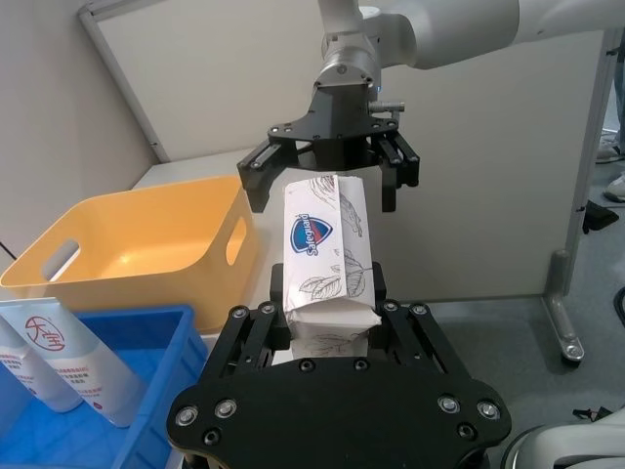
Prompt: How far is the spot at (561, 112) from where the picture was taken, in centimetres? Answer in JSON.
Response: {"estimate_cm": 80.0}

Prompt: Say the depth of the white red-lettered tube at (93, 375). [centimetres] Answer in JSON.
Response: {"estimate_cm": 38.4}

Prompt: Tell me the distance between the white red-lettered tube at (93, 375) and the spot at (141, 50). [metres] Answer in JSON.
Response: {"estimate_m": 0.709}

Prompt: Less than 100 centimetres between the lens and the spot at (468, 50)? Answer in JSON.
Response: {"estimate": true}

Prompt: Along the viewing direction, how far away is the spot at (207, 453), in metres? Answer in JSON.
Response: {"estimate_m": 0.095}

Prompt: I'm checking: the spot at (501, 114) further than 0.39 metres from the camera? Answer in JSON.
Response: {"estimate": true}

